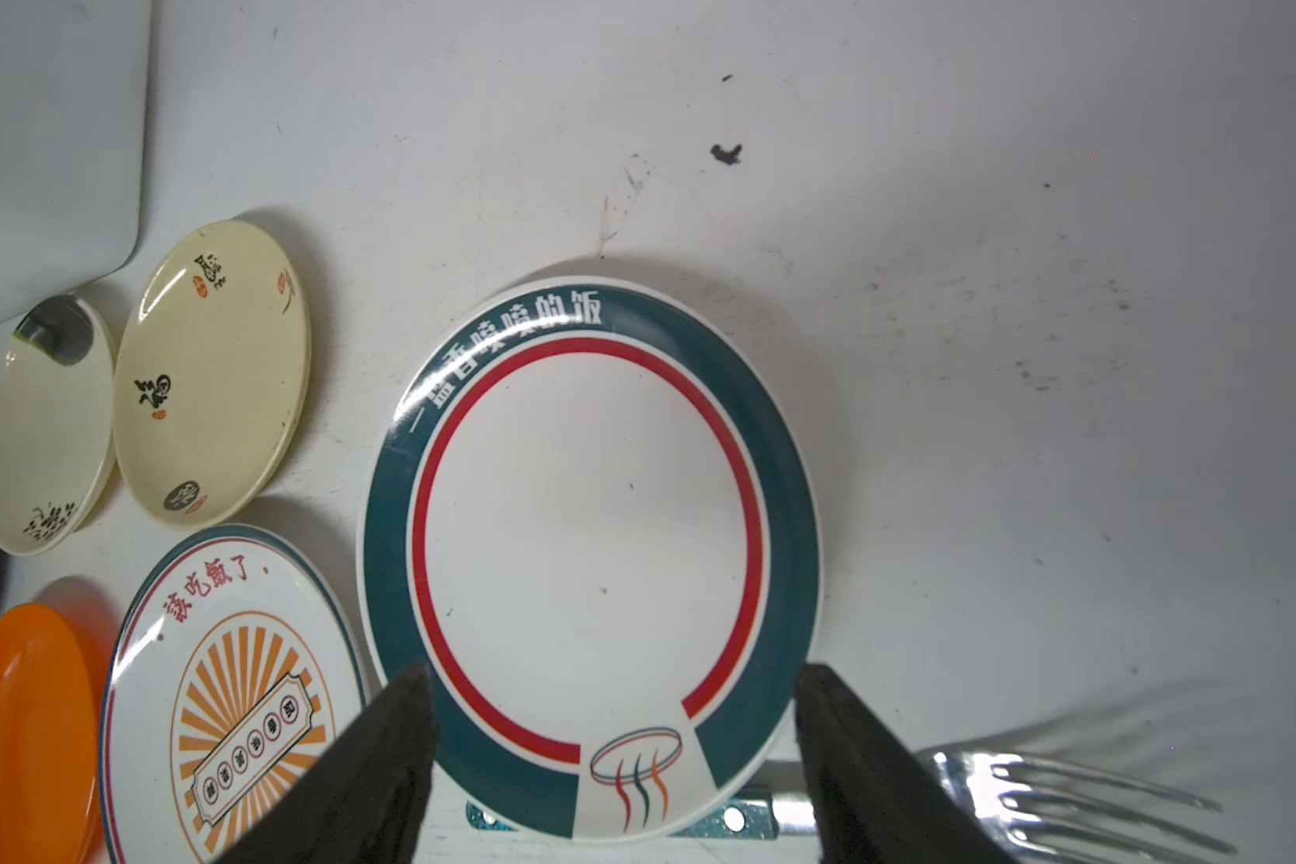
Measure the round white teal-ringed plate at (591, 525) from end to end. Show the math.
Real size ≈ 17.7 cm
Opposite edges: (516, 822), (665, 297)
Apparent size = √((665 − 516)² + (822 − 297)²) = 546 px
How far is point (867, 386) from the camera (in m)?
0.17
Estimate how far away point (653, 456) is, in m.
0.19
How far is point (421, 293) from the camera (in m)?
0.25
